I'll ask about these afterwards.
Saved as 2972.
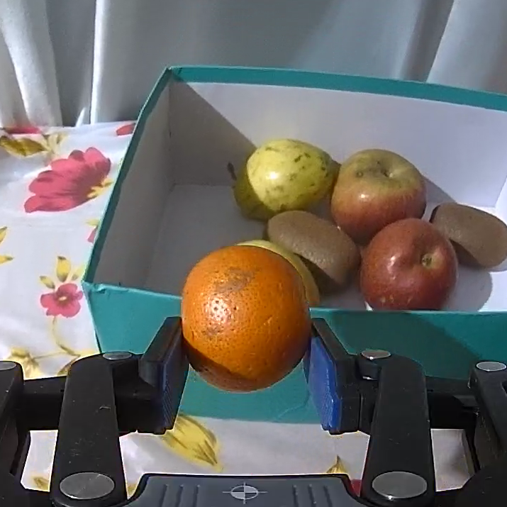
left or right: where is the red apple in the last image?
right
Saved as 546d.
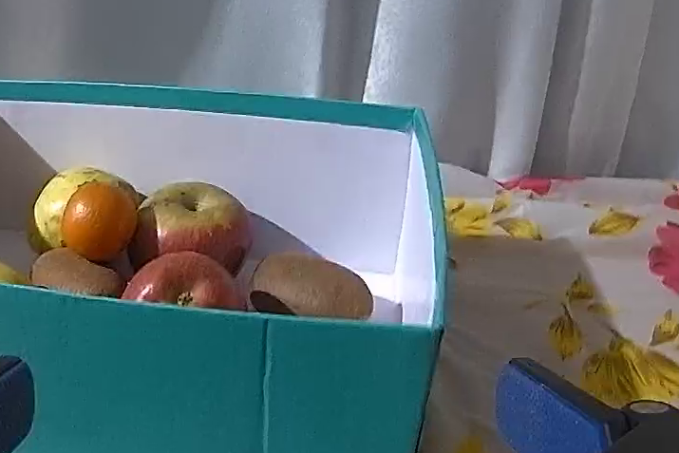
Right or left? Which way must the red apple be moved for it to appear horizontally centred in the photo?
right
